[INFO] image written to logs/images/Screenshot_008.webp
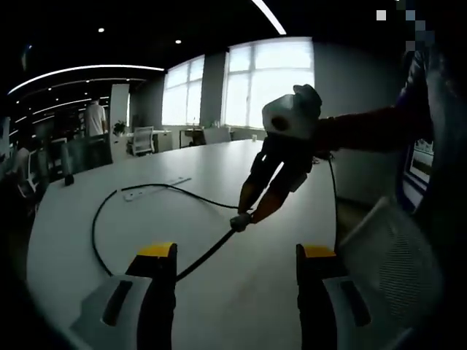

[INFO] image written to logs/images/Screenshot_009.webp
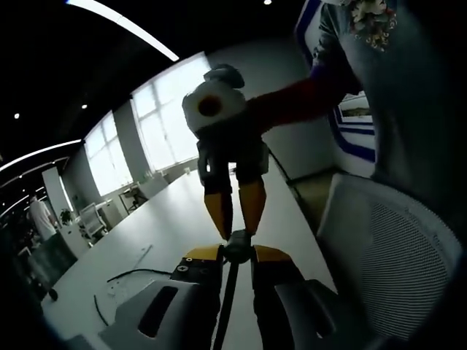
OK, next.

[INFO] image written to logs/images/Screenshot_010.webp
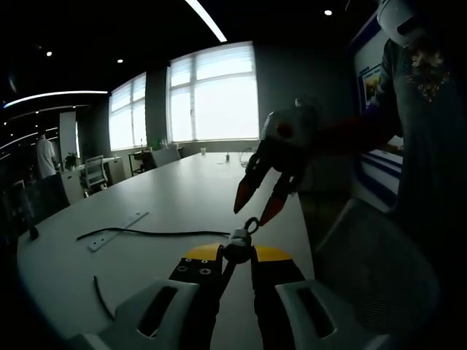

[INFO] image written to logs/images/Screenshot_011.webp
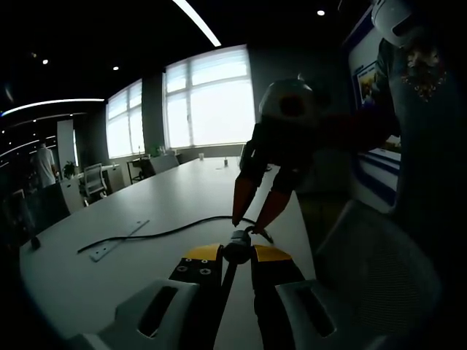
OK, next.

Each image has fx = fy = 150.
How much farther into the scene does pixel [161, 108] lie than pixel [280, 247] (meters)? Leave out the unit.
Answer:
2.39
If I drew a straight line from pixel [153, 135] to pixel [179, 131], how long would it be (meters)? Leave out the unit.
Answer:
0.74
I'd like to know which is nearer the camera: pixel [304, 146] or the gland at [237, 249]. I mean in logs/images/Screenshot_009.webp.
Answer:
gland at [237, 249]
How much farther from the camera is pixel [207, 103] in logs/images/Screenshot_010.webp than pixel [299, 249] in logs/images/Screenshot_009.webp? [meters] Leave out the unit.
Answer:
2.23
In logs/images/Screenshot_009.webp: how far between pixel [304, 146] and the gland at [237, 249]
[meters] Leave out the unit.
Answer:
2.52
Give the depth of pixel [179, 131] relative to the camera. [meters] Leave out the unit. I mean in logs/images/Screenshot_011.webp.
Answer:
2.84
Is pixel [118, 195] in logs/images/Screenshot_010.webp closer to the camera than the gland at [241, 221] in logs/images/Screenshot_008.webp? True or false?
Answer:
False
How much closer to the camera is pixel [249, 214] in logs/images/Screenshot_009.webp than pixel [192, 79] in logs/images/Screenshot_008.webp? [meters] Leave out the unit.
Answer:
3.36
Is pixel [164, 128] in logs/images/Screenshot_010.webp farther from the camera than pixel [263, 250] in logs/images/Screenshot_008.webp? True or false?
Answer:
True
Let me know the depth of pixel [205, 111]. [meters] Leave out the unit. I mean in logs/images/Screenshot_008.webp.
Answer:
3.34
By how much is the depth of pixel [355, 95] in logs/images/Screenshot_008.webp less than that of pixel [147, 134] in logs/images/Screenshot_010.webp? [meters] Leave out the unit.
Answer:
1.58
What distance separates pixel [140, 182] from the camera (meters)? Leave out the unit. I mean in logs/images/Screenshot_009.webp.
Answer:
3.00
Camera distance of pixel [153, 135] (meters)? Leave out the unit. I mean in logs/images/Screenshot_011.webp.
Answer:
2.98
